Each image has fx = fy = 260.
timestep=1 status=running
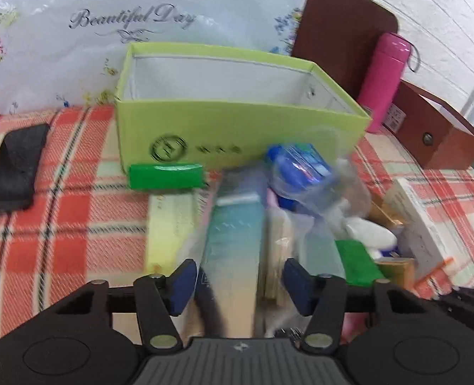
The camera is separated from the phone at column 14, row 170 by twenty-one centimetres.
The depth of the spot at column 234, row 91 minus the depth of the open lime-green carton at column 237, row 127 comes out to fourteen centimetres.
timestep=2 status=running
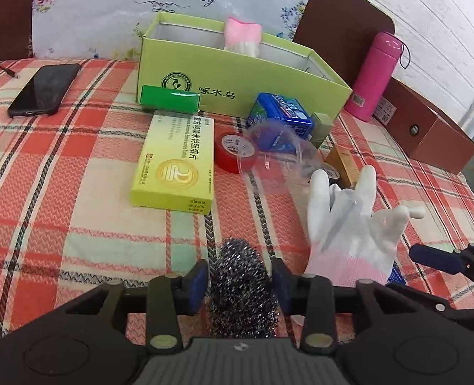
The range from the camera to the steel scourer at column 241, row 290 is fourteen centimetres.
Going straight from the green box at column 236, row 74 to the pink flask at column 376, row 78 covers thirty-three centimetres.
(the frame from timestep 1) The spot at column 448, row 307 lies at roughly fifteen centimetres from the camera.
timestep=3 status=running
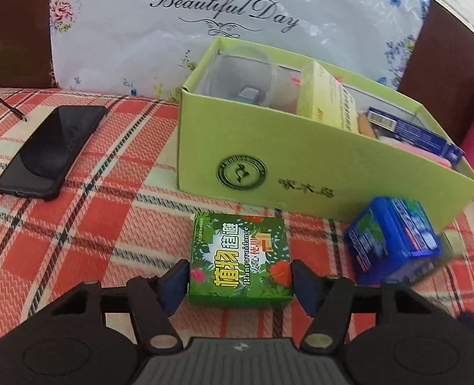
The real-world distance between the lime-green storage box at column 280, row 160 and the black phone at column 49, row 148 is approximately twenty-one centimetres.
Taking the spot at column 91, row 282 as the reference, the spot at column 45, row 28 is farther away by sixteen centimetres.
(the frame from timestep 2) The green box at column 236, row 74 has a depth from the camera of twenty-nine centimetres.
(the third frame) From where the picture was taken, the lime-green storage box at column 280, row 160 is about eighteen centimetres away.
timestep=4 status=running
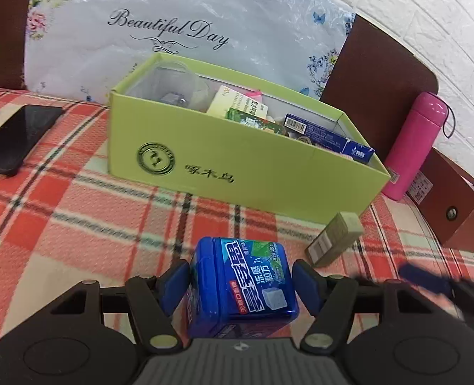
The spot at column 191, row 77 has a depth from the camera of thirty-two centimetres.
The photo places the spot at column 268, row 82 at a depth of thirty-three centimetres.
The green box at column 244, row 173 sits twenty-four centimetres from the camera.
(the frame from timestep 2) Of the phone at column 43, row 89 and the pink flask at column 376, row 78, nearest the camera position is the phone.
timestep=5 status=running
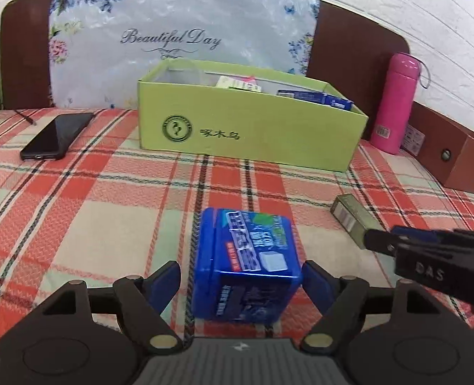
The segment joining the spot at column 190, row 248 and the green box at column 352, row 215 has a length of sixteen centimetres.
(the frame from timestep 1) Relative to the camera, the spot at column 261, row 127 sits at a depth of twenty-five centimetres.
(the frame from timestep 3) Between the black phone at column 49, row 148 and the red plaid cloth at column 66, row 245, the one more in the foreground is the red plaid cloth.
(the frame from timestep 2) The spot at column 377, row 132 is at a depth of forty-eight centimetres.
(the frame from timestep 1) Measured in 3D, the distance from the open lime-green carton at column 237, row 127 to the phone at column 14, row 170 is twenty-five centimetres.
